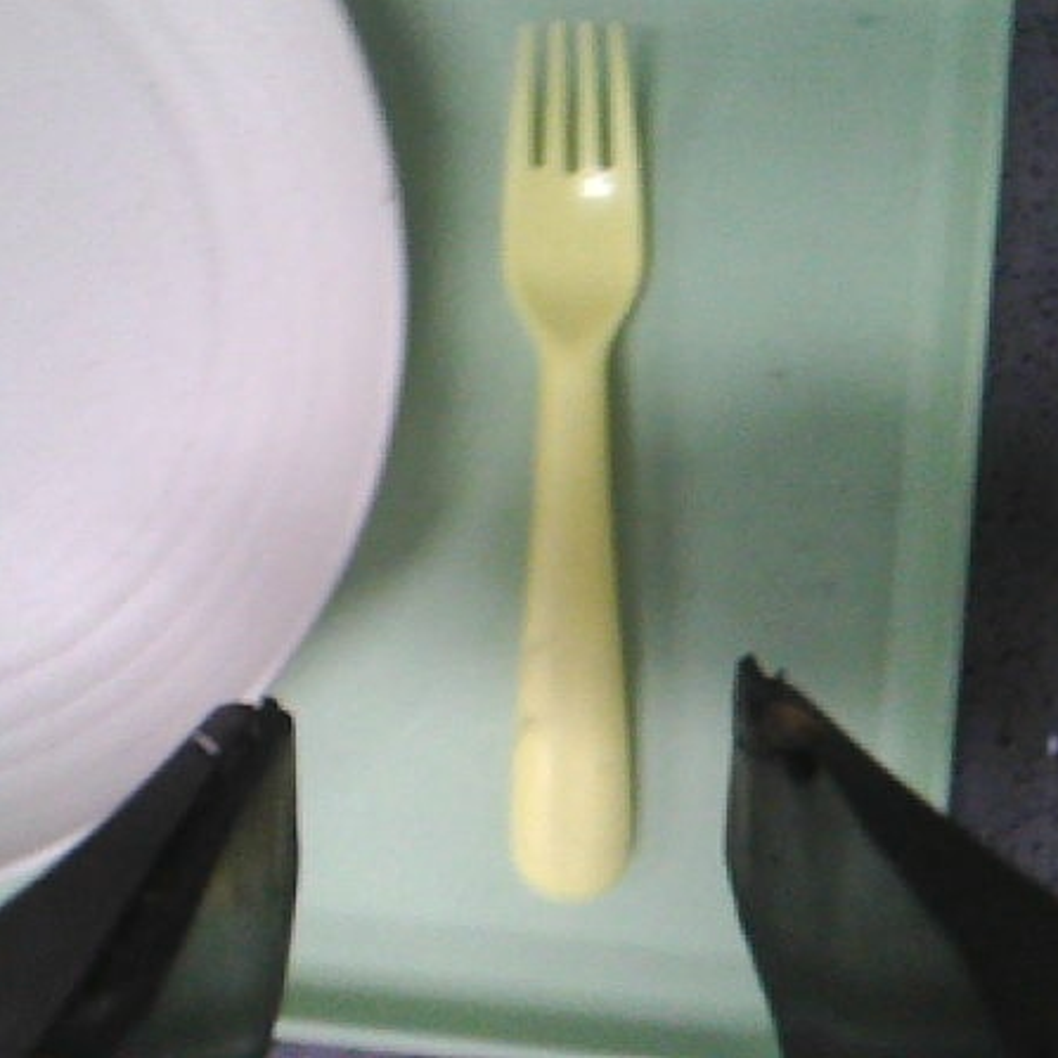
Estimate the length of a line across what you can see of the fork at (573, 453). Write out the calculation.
Physical span ≈ 15.7 cm
Edges: (573, 24), (573, 900)
Apparent span = 900 − 24 = 876 px
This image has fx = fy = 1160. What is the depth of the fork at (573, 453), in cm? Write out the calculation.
Depth = focal length × physical span ÷ apparent span = 1160 × 15.7 ÷ 876 = 20.8 cm
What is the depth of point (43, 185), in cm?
21.5
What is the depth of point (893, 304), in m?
0.210
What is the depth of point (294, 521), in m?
0.204
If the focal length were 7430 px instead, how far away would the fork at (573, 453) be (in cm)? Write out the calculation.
Depth = focal length × physical span ÷ apparent span = 7430 × 15.7 ÷ 876 = 133.2 cm
